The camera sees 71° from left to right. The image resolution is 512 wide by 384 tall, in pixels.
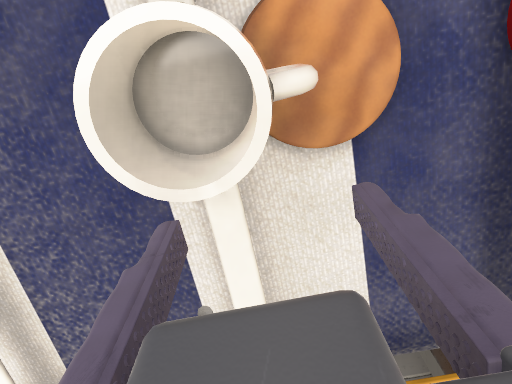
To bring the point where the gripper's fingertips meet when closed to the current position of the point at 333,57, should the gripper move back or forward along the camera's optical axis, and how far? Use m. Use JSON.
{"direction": "forward", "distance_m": 0.058}

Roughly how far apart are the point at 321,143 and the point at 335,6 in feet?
0.28

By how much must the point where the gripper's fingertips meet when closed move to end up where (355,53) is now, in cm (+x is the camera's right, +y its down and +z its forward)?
(5.8, -10.0, 5.7)

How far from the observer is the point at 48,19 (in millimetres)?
228

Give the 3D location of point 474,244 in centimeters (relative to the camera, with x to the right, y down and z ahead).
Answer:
(18.1, 4.4, 29.5)

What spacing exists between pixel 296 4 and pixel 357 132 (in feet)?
0.30

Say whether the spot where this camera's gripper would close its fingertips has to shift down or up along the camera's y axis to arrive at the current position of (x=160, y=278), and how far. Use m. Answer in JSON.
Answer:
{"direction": "down", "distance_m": 0.019}

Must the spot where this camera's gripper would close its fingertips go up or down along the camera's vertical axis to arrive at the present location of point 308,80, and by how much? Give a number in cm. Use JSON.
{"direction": "up", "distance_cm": 6.1}

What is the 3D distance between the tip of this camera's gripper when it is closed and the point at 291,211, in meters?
0.12

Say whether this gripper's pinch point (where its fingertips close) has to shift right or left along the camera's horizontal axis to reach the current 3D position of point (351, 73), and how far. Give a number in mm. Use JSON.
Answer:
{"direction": "right", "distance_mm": 56}

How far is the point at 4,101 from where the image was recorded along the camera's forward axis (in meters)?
0.25

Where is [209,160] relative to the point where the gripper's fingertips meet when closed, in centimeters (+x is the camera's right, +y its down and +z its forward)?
(-3.1, -2.9, 2.5)

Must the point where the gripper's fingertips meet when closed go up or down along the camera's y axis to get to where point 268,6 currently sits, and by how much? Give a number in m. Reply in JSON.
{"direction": "up", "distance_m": 0.124}

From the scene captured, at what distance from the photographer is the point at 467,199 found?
0.28 meters

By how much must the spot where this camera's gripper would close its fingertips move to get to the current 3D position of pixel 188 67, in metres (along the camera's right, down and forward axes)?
(-0.041, -0.079, 0.022)

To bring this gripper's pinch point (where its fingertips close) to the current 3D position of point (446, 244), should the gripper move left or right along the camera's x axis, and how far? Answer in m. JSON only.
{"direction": "right", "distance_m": 0.051}

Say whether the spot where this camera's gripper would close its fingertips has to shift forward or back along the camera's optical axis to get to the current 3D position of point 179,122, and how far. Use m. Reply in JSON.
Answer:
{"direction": "forward", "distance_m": 0.032}

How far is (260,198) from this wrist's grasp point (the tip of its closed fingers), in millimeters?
108

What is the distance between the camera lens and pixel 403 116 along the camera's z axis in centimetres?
25.5

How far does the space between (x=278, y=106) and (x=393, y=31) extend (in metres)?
0.08
